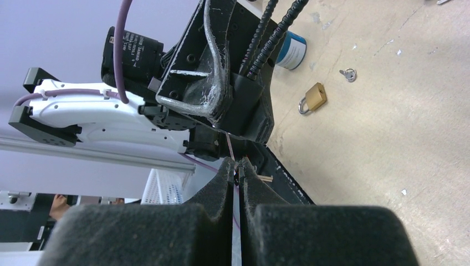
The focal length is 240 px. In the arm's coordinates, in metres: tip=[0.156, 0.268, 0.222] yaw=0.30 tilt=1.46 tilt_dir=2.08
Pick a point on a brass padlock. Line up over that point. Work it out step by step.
Brass padlock: pixel (313, 99)
Going straight down, the gripper lands at: (425, 193)
Error right in the image ≈ -0.106 m
Error up in the image ≈ 0.170 m
Image right, in the arm's axes = (cos(yaw), sin(yaw)) = (cos(0.30), sin(0.30)) = (0.955, 0.296)
Image up, in the arm's axes = (-sin(yaw), cos(yaw)) = (-0.296, 0.955)
Move = error right * image right + error up * image up = -0.106 * (0.955, 0.296) + 0.170 * (-0.296, 0.955) = (-0.152, 0.131) m
New position = tip + move = (0.156, 0.268) + (-0.152, 0.131) = (0.004, 0.399) m
Length of the move = sqrt((-0.152)^2 + 0.131^2) = 0.201 m
Already lined up (within 0.02 m)? 0.201 >= 0.02, so no
